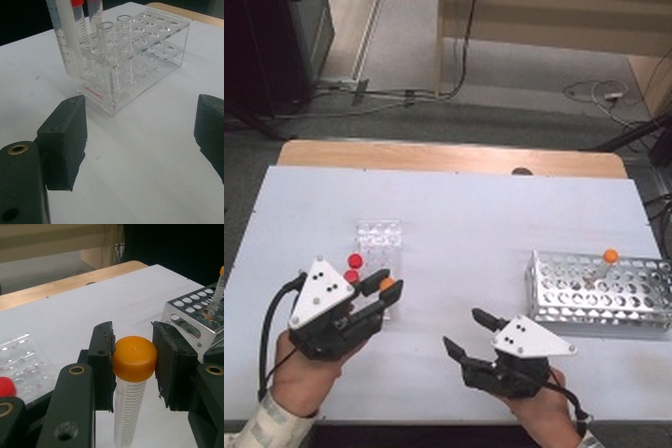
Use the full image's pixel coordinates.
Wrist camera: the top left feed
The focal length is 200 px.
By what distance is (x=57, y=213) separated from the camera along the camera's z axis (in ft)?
0.58

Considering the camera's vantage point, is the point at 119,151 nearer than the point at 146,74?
Yes

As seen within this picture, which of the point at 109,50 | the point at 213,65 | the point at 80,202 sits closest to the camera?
the point at 80,202

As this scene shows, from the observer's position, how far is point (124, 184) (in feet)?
0.62

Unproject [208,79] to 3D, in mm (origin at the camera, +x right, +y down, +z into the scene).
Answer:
(144, -48, 292)

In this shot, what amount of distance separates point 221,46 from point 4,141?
0.38 meters

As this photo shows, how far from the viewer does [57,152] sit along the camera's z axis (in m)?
0.07

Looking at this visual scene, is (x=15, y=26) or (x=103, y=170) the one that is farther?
(x=15, y=26)

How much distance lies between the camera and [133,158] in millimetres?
208

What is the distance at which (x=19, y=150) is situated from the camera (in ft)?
0.24

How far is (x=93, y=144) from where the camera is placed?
0.23 m

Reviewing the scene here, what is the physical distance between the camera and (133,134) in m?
0.23

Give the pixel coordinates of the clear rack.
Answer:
(134,58)

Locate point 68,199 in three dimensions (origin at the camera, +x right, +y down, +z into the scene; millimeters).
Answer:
(-39, 79, 185)

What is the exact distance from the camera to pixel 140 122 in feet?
0.80

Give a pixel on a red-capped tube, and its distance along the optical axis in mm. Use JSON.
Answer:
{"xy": [74, 28], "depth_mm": 226}

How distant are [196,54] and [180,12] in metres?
0.26

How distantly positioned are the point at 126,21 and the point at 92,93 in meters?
0.10

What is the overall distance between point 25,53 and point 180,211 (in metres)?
0.36
